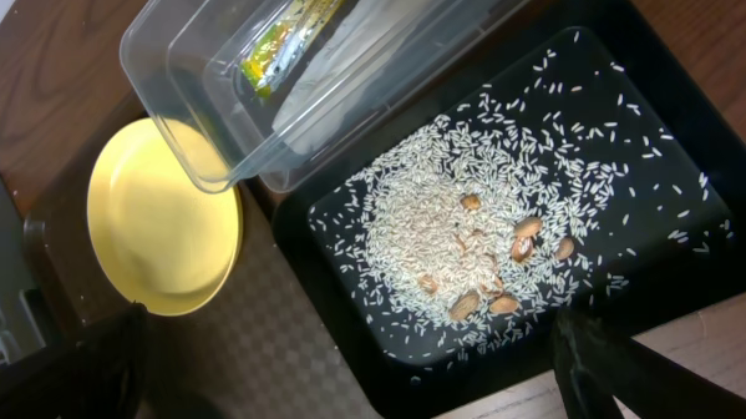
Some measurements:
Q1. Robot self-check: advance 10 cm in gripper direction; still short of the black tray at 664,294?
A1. yes

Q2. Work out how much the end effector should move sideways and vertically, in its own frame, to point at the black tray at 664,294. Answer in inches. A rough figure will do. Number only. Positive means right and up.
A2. (8, -4)

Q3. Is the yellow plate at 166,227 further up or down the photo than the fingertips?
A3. up

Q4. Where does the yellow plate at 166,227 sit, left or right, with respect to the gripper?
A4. left

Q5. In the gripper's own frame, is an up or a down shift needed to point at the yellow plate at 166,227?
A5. down

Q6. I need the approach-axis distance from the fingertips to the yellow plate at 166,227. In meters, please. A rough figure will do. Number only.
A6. 0.27

